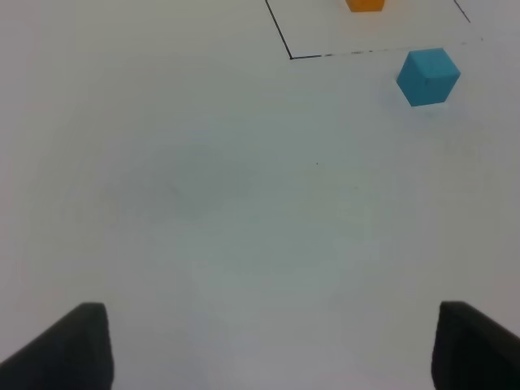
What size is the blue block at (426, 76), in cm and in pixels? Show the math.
Physical size ≈ 6.2 cm
Endpoints: (397, 80), (460, 72)
Size in pixels = √((460 − 397)² + (80 − 72)²) = 64 px
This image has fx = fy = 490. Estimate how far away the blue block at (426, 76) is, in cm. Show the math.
Depth = focal length × physical size ÷ size in pixels = 490 × 6.2 ÷ 64 = 47.5 cm
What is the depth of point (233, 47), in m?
0.53
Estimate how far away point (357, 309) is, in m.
0.37
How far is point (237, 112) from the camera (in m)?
0.47
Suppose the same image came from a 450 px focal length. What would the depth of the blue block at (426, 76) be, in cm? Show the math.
Depth = focal length × physical size ÷ size in pixels = 450 × 6.2 ÷ 64 = 43.6 cm
